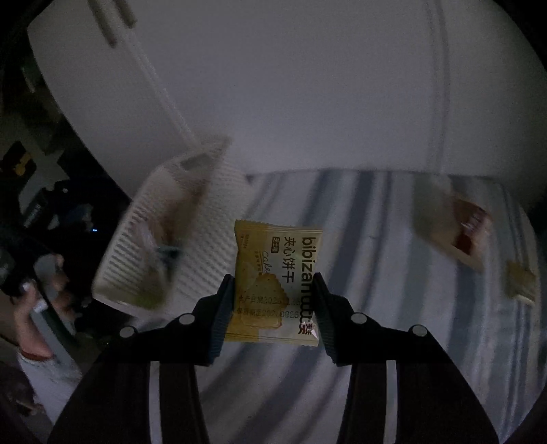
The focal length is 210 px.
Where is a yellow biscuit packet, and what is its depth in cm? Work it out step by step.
Pixel: (274, 273)
Edges: (235, 280), (310, 285)
Size in the image = √((310 − 235)² + (285 − 280)²) = 75 px
Real size ≈ 4.0 cm
Depth = focal length × real size / size in the image = 210 × 4.0 / 75 = 11.2 cm
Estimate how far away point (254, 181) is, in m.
0.392
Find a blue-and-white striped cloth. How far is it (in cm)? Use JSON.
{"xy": [376, 273], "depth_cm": 22.7}
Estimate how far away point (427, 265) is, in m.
0.205
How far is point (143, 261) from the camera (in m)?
0.308
